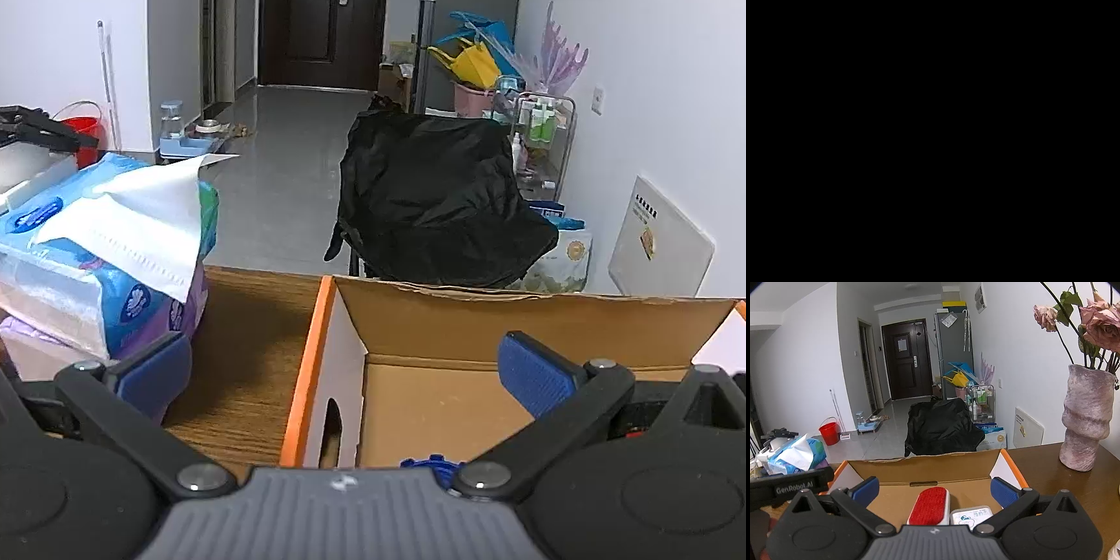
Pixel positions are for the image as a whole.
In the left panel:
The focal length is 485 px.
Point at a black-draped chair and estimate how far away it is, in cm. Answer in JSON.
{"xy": [432, 200], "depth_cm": 134.6}
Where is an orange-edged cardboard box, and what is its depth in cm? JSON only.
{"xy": [322, 355], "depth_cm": 24.0}
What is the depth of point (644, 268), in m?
1.126
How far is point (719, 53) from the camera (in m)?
0.826
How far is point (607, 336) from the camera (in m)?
0.303
